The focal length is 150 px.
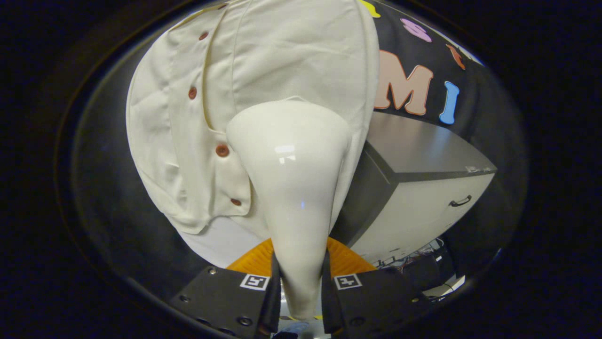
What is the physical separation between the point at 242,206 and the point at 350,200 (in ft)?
0.565

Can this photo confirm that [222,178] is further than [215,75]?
Yes

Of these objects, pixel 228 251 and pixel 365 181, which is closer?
pixel 365 181

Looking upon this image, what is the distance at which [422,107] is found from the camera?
47.2cm

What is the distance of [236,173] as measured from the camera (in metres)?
0.161

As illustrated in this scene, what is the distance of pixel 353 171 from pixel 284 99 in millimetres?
126

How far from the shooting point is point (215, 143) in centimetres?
14.5

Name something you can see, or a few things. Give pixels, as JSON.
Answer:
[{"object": "steamer", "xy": [294, 189]}, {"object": "shirt", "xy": [292, 56]}]

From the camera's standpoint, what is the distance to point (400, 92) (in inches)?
17.39

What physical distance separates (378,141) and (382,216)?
123mm

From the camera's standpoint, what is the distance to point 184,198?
18.2 cm

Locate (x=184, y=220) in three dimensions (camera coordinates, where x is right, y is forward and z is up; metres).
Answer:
(-0.226, 0.199, -0.101)

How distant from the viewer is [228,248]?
240 mm

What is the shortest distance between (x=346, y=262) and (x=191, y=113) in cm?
21.6

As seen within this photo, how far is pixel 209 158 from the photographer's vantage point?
153 mm

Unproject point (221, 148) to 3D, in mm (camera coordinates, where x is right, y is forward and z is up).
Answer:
(-94, 149, 32)

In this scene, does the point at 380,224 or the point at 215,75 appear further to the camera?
the point at 380,224

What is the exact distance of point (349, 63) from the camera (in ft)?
0.345
